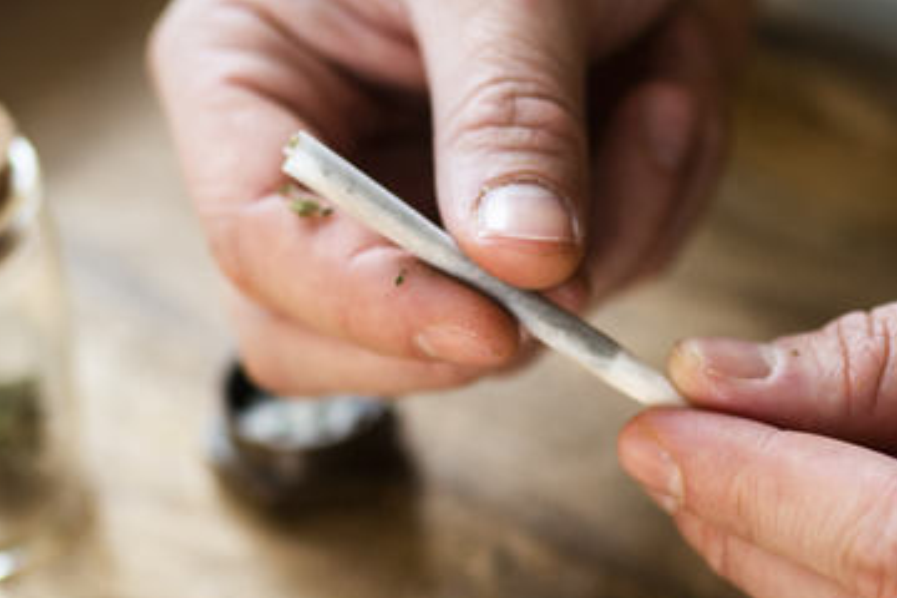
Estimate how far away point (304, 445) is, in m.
0.465
